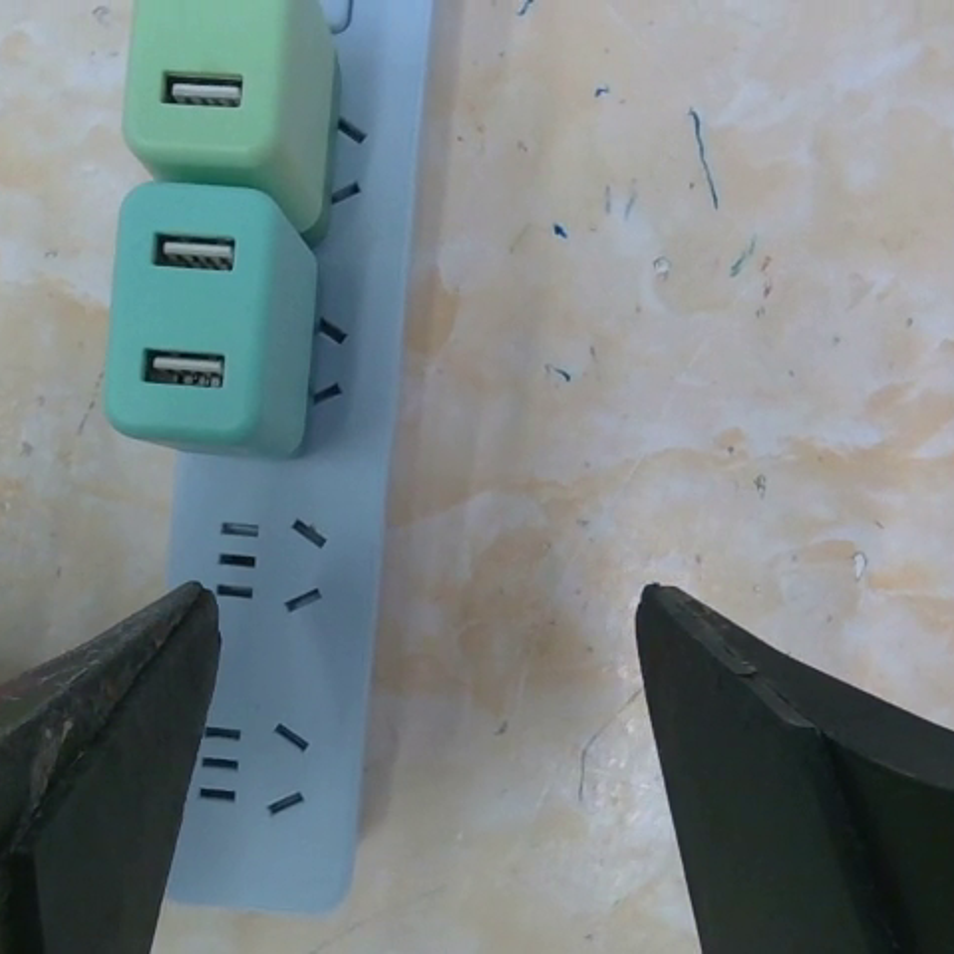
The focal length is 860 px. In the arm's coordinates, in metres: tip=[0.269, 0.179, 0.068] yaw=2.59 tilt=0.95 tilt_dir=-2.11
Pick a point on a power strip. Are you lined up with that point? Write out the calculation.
Power strip: at (277, 541)
Going straight down, the gripper lands at: (441, 587)
Gap right in the picture ≈ -0.032 m
Gap up in the picture ≈ 0.011 m
Picture right, in the arm's axes = (cos(yaw), sin(yaw)) = (cos(2.59), sin(2.59)) = (-0.852, 0.524)
Picture up, in the arm's axes = (-sin(yaw), cos(yaw)) = (-0.524, -0.852)
Move = gap right · picture right + gap up · picture up = -0.032 · (-0.852, 0.524) + 0.011 · (-0.524, -0.852) = (0.021, -0.026) m
Goal = tip + move = (0.269, 0.179) + (0.021, -0.026) = (0.290, 0.153) m
Distance to move = √(0.021² + (-0.026)²) = 0.033 m
Lined up (within 0.02 m)? 0.033 ≥ 0.02, so no
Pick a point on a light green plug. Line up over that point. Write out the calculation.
Light green plug: at (229, 118)
Going straight down, the gripper lands at: (441, 587)
Gap right in the picture ≈ -0.031 m
Gap up in the picture ≈ 0.075 m
Picture right, in the arm's axes = (cos(yaw), sin(yaw)) = (cos(2.59), sin(2.59)) = (-0.852, 0.524)
Picture up, in the arm's axes = (-sin(yaw), cos(yaw)) = (-0.524, -0.852)
Move = gap right · picture right + gap up · picture up = -0.031 · (-0.852, 0.524) + 0.075 · (-0.524, -0.852) = (-0.013, -0.080) m
Goal = tip + move = (0.269, 0.179) + (-0.013, -0.080) = (0.256, 0.099) m
Distance to move = √((-0.013)² + (-0.080)²) = 0.081 m
Lined up already (within 0.02 m)? 0.081 ≥ 0.02, so no
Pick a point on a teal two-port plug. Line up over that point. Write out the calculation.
Teal two-port plug: at (211, 297)
Going straight down, the gripper lands at: (441, 587)
Gap right in the picture ≈ -0.032 m
Gap up in the picture ≈ 0.047 m
Picture right, in the arm's axes = (cos(yaw), sin(yaw)) = (cos(2.59), sin(2.59)) = (-0.852, 0.524)
Picture up, in the arm's axes = (-sin(yaw), cos(yaw)) = (-0.524, -0.852)
Move = gap right · picture right + gap up · picture up = -0.032 · (-0.852, 0.524) + 0.047 · (-0.524, -0.852) = (0.003, -0.057) m
Goal = tip + move = (0.269, 0.179) + (0.003, -0.057) = (0.272, 0.122) m
Distance to move = √(0.003² + (-0.057)²) = 0.057 m
Lined up already (within 0.02 m)? 0.057 ≥ 0.02, so no
